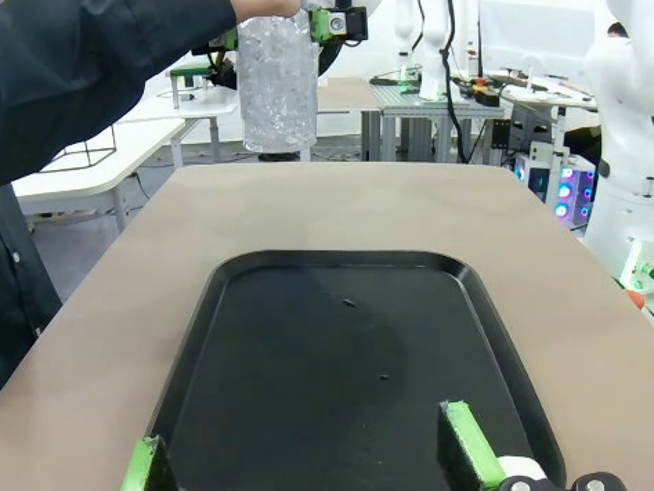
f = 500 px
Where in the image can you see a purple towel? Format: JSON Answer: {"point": null}
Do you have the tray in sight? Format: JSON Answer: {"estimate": true}
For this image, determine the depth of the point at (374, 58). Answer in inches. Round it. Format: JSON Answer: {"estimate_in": 129}
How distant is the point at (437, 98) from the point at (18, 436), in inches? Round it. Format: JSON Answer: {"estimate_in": 88}
